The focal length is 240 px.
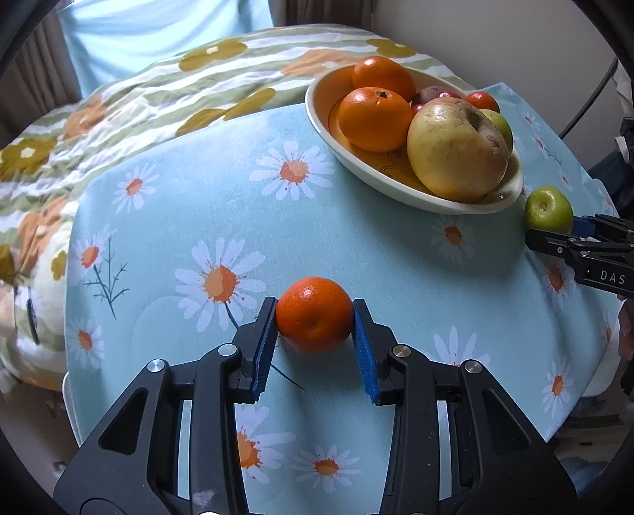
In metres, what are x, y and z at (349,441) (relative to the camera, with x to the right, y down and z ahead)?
(0.019, 0.110, 0.100)

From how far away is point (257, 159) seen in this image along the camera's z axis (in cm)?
18.2

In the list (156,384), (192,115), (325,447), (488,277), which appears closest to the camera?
(156,384)

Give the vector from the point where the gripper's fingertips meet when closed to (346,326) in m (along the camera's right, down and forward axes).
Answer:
(0.014, 0.003, -0.027)

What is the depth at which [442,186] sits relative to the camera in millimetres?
130

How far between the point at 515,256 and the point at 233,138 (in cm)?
26.3

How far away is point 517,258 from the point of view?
15.0 cm

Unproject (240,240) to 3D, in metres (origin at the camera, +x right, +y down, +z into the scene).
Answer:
(-0.048, -0.001, 0.151)

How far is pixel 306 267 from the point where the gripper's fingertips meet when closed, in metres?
0.03

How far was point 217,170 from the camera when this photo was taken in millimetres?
177

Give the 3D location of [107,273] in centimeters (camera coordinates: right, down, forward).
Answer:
(-16.0, 2.4, 13.5)

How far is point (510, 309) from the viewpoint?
0.13 metres

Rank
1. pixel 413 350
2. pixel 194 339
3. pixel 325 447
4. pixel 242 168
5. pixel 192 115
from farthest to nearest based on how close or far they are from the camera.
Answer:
1. pixel 192 115
2. pixel 242 168
3. pixel 194 339
4. pixel 325 447
5. pixel 413 350

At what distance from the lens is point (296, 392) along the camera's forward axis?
4.46 inches

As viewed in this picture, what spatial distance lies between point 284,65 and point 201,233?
0.70 metres

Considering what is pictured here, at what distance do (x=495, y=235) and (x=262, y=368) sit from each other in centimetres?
19.1

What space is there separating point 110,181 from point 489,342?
349 mm

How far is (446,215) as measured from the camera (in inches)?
6.45

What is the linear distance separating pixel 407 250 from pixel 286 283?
0.262 feet

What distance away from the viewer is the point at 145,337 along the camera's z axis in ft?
0.39

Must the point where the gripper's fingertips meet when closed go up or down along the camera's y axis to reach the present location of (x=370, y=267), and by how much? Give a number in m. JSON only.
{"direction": "up", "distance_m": 0.019}

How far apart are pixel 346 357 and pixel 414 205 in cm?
9.9

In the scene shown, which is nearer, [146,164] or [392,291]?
[392,291]

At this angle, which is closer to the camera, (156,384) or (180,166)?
(156,384)

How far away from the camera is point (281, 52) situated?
645 mm

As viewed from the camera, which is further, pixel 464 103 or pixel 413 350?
pixel 464 103

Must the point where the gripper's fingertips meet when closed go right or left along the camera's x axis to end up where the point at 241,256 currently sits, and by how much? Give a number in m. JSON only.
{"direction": "left", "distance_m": 0.046}
